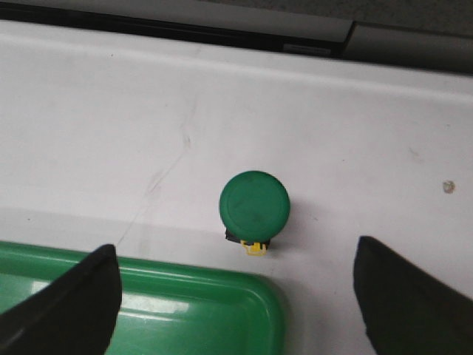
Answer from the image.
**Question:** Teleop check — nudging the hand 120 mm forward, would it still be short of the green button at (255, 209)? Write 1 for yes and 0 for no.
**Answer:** 0

